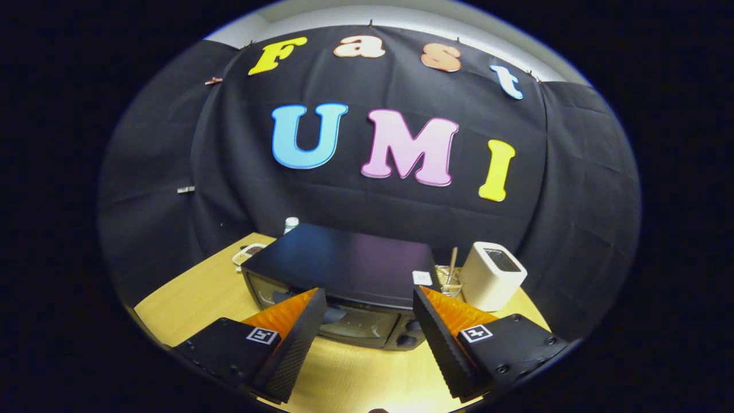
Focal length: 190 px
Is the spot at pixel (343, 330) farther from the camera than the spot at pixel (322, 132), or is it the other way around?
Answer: the spot at pixel (322, 132)
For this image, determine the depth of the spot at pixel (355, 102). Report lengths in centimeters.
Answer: 65.9cm
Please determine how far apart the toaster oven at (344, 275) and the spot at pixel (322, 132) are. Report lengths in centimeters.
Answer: 67.7cm
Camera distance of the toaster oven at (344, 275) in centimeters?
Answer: 26.2cm
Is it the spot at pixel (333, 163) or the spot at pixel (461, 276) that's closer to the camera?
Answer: the spot at pixel (461, 276)
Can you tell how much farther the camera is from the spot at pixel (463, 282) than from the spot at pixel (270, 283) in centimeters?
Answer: 27.9cm
